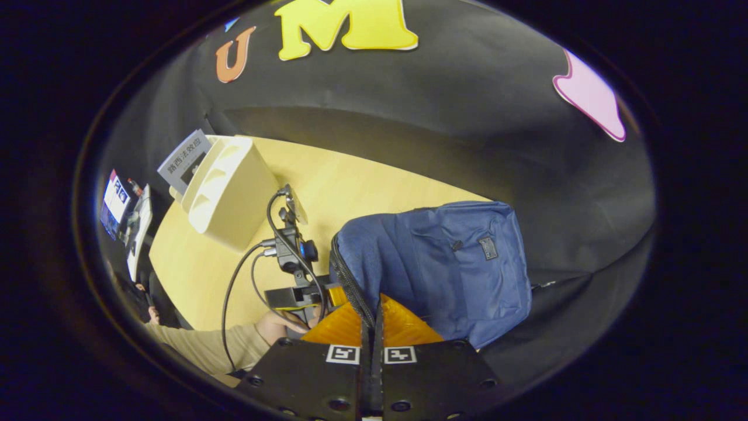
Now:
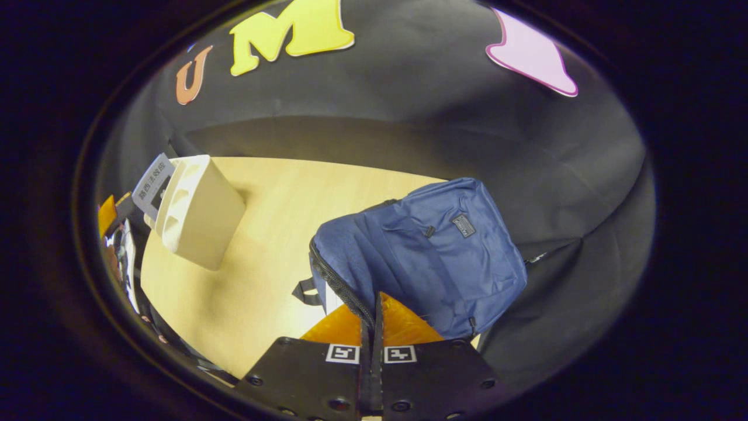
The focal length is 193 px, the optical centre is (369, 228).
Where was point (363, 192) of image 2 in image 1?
[402, 194]
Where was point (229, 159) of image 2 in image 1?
[268, 141]
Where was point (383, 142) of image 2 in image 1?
[431, 151]
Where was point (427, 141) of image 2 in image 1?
[474, 158]
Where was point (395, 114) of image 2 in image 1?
[449, 127]
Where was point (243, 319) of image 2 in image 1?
[258, 302]
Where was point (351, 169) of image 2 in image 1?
[393, 171]
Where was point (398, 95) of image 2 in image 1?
[456, 108]
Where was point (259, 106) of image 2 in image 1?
[309, 94]
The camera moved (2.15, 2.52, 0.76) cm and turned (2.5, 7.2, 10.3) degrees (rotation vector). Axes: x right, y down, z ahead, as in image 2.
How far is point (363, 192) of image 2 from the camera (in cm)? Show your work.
Same point in image 1: (402, 194)
Lens distortion: small
With the camera's turn undone = (402, 194) rotated by (-2.5, -7.2, -10.3) degrees = (372, 200)
Disparity in x = 372 - 363 = 9 px, too small to triangulate
Depth by eye: about 45.8 cm
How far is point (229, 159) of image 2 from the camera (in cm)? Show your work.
Same point in image 1: (268, 141)
Lens distortion: too large to triangulate
Depth by eye: about 55.1 cm
